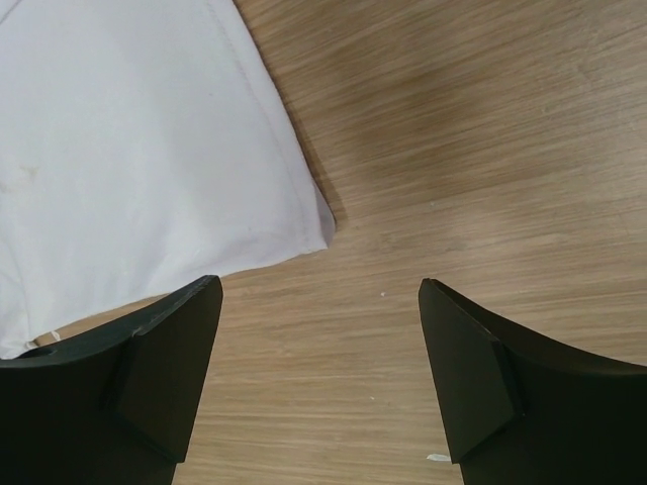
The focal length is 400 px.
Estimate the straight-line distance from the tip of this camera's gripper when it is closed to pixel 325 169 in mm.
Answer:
75

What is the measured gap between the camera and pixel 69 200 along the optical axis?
27.5cm

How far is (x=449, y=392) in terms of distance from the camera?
116mm

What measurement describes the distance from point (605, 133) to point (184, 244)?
227 mm

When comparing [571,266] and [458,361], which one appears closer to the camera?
[458,361]

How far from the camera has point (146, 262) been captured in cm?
27.4

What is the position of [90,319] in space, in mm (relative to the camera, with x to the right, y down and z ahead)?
(-198, 66, 331)

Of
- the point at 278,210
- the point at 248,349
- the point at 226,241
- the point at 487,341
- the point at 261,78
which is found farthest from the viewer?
the point at 248,349

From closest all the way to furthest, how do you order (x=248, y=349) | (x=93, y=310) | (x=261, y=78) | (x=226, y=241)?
(x=261, y=78) → (x=226, y=241) → (x=248, y=349) → (x=93, y=310)

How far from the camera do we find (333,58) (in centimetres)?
17.6

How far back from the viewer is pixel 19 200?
0.295m

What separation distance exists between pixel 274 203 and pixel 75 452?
0.159 metres

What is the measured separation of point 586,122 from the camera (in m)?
0.153

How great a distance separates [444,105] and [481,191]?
0.042 m

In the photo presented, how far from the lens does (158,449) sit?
96mm

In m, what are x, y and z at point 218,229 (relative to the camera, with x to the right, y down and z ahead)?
(-0.064, -0.007, 0.238)

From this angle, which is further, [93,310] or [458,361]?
[93,310]

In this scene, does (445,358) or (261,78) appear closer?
(445,358)

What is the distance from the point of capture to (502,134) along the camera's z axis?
16.5 centimetres

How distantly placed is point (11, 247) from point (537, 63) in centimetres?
39.2

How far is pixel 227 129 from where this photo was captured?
209 millimetres

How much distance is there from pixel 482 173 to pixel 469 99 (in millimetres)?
32

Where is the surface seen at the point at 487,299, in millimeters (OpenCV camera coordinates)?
(82, 29, 200)

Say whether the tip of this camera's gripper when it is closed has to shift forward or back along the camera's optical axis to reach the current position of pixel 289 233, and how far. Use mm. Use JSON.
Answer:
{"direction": "forward", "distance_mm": 68}

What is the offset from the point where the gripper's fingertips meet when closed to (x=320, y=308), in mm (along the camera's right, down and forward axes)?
(0, 22, 91)

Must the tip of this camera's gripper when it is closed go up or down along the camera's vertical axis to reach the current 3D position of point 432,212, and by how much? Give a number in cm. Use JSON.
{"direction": "up", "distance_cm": 3.2}

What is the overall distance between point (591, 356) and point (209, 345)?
0.112 meters
